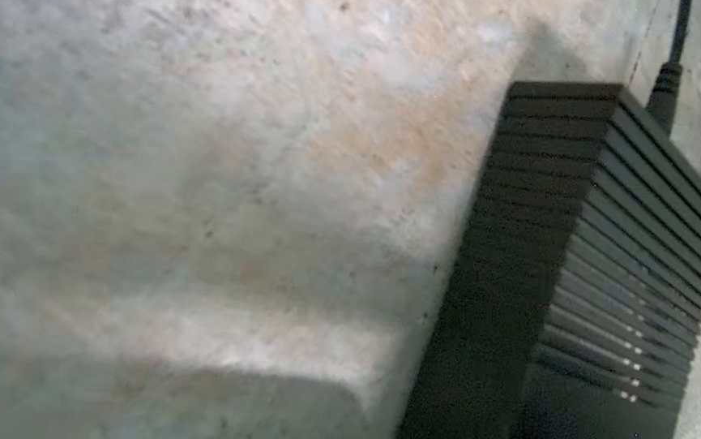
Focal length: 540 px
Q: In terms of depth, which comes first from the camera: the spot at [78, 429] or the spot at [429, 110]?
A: the spot at [78, 429]
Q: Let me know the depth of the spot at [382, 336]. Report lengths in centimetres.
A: 10.4 centimeters
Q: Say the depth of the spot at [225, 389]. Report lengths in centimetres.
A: 9.0 centimeters
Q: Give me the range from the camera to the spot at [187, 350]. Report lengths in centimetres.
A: 8.7 centimeters
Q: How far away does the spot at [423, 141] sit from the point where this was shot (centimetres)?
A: 10.3 centimeters
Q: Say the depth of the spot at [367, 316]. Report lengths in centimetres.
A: 10.2 centimeters
